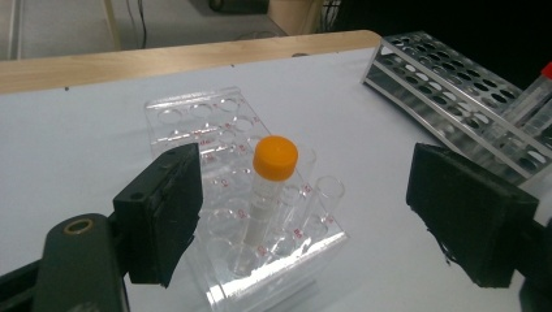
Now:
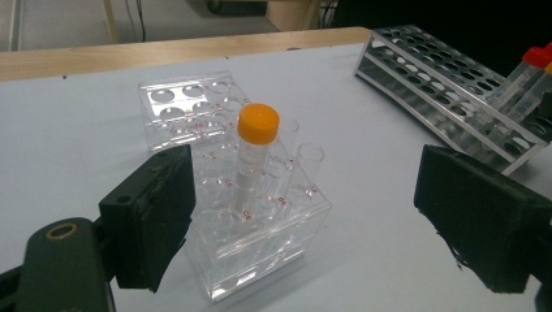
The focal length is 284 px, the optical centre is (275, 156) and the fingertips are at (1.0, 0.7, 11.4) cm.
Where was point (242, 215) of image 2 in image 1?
[256, 249]
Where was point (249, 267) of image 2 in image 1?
[263, 300]
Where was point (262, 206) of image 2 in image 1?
[277, 238]
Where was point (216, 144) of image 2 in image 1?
[227, 168]
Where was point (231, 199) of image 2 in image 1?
[244, 230]
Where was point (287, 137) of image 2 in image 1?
[303, 167]
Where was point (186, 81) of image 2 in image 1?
[194, 98]
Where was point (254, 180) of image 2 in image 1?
[269, 211]
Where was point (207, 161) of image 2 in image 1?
[218, 190]
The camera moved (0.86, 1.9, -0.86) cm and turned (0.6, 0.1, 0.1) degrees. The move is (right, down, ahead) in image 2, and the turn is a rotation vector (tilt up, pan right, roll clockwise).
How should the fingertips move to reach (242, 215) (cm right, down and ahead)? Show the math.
In image 1: (256, 249)
Lens distortion: small
Corrected for the turn = (256, 249) rotated by (-0.6, -0.1, -0.1) degrees = (256, 252)
Shift in y = 252 − 215 = 37 px
Pixels from centre = 252 − 156 = 96 px
Depth = (focal length × move down − pixels from centre × move ahead) ÷ shift = (284 × 1.9 − 96 × (-0.86)) ÷ 37 = (539.6 − (-82.56)) ÷ 37 = 622.16 ÷ 37 = 16.8 cm
Right of the camera = (x − centre x) × depth ÷ focal length = (242 − 275) × 16.8 ÷ 284 = -2.0 cm
Down from the camera = (y − centre y) × depth ÷ focal length = (215 − 156) × 16.8 ÷ 284 = 3.5 cm
From the fingertips = (right, down, depth) − fingertips = (-2.0, 3.5, 16.8) − (1.0, 0.7, 11.4) = (-3.0, 2.8, 5.4) cm
Is that point where the fingertips would close? no
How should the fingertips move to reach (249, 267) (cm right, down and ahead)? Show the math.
In image 1: (263, 300)
Lens distortion: small
Corrected for the turn = (263, 300) rotated by (-0.6, -0.1, -0.1) degrees = (263, 304)
Shift in y = 304 − 267 = 37 px
Pixels from centre = 304 − 156 = 148 px
Depth = (focal length × move down − pixels from centre × move ahead) ÷ shift = (284 × 1.9 − 148 × (-0.86)) ÷ 37 = (539.6 − (-127.28)) ÷ 37 = 666.88 ÷ 37 = 18.0 cm
Right of the camera = (x − centre x) × depth ÷ focal length = (249 − 275) × 18.0 ÷ 284 = -1.6 cm
Down from the camera = (y − centre y) × depth ÷ focal length = (267 − 156) × 18.0 ÷ 284 = 7.0 cm
From the fingertips = (right, down, depth) − fingertips = (-1.6, 7.0, 18.0) − (1.0, 0.7, 11.4) = (-2.6, 6.3, 6.6) cm
Is that point where the fingertips would close? no
